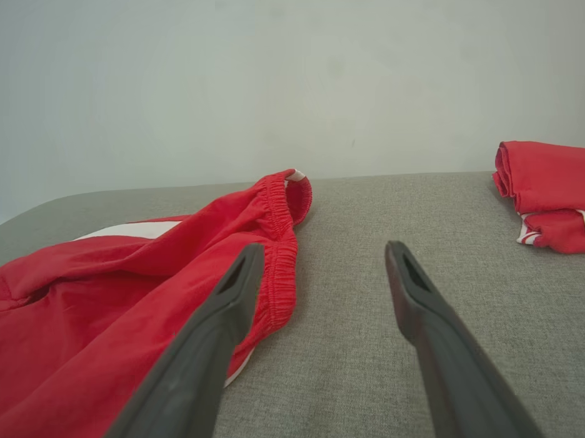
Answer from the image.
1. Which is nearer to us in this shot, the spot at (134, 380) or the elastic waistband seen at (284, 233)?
the spot at (134, 380)
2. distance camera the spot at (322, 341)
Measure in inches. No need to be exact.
7 inches
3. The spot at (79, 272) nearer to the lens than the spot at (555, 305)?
nope
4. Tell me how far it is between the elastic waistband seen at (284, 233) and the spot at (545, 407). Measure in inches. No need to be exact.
7 inches
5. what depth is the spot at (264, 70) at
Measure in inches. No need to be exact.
21 inches
